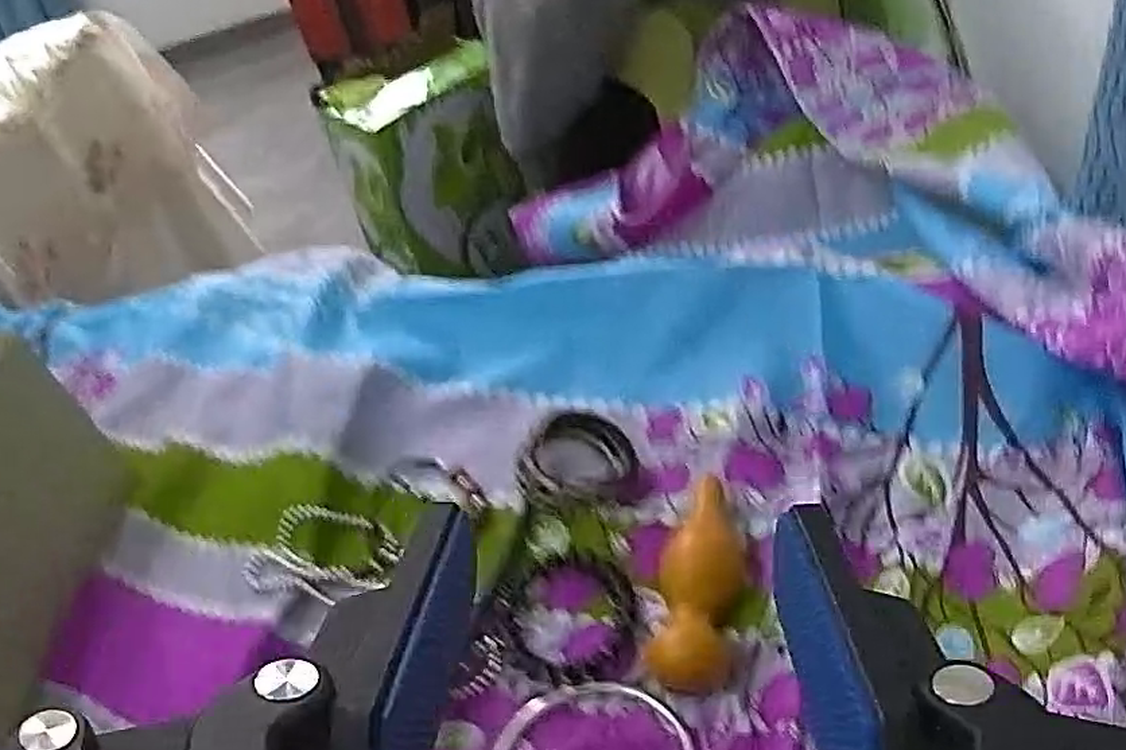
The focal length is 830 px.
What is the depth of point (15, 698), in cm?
26.3
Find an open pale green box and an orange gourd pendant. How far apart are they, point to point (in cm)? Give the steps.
Open pale green box: pixel (20, 554), depth ~ 28.0 cm
Orange gourd pendant: pixel (697, 599), depth ~ 26.3 cm
Gap across the image ~ 28.6 cm
Depth gap = 28.0 - 26.3 = 1.7 cm
Total distance = sqrt(gap across the image**2 + depth gap**2) = sqrt(28.6**2 + 1.7**2) = 28.7 cm
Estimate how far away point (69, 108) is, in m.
0.67
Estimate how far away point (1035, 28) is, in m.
0.52
